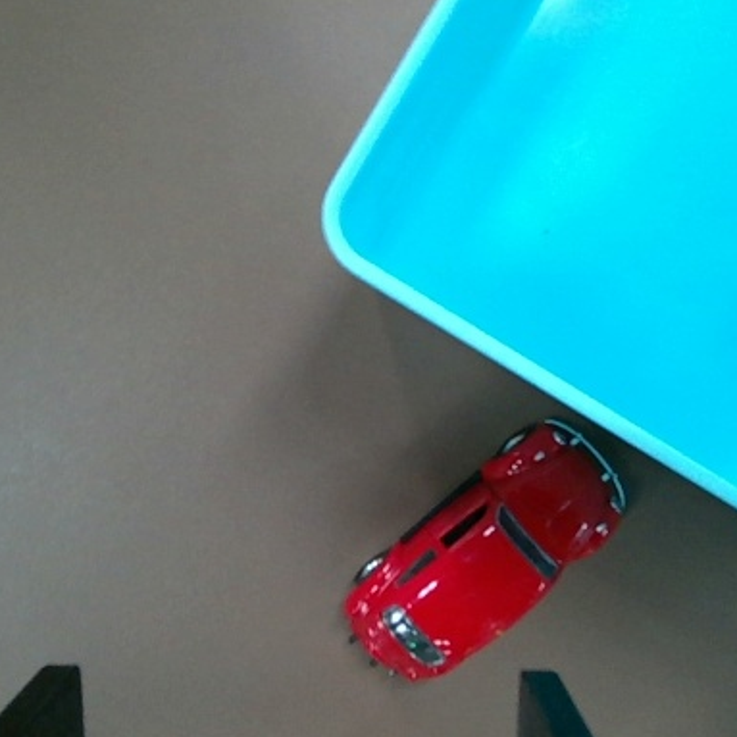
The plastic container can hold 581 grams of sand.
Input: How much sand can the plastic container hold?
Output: 581 grams
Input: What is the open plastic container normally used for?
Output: Holding or storing things
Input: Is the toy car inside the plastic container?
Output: No, it's outside it
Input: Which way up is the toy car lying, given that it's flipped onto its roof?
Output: It's upright, not on its roof
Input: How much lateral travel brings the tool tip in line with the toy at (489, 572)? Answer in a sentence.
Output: With respect to the gripper tips, the lateral displacement of the toy at (489, 572) is 2.2 inches to the right.
